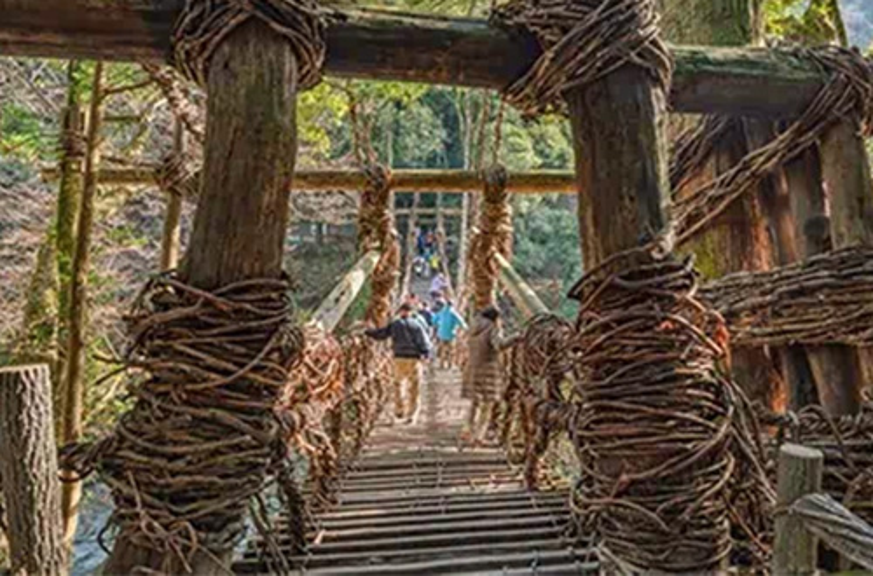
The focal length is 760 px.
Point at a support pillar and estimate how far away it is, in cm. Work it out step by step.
Pixel: (613, 233)
Opposite edges: (613, 72), (652, 571)
Apparent size = √((652 − 613)² + (571 − 72)²) = 501 px
Actual size ≈ 239.2 cm
Distance from the camera = focal length × actual size ÷ apparent size = 760 × 239.2 ÷ 501 = 362.9 cm
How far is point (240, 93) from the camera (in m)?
3.453
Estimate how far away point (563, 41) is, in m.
3.642
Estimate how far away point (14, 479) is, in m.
3.357
